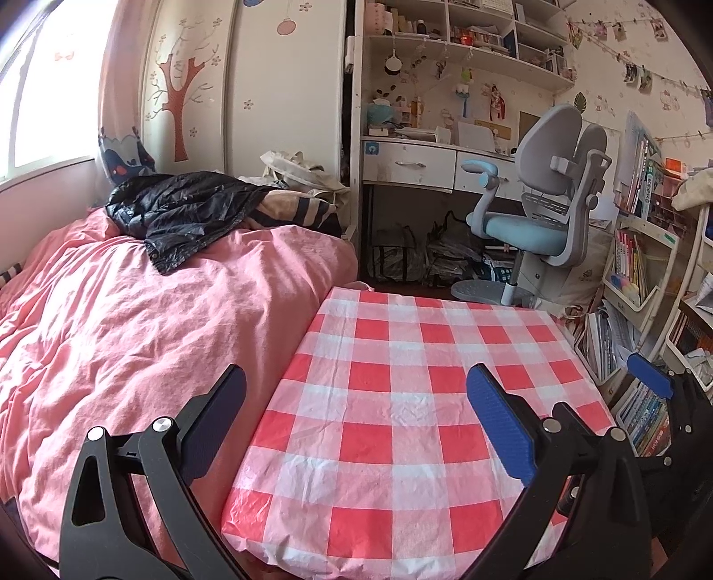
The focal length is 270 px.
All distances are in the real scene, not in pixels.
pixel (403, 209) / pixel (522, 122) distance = 102.3cm.
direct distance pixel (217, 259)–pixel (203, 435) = 54.9cm.
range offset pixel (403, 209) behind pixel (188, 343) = 135.1cm.
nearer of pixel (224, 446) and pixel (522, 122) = Pixel (224, 446).
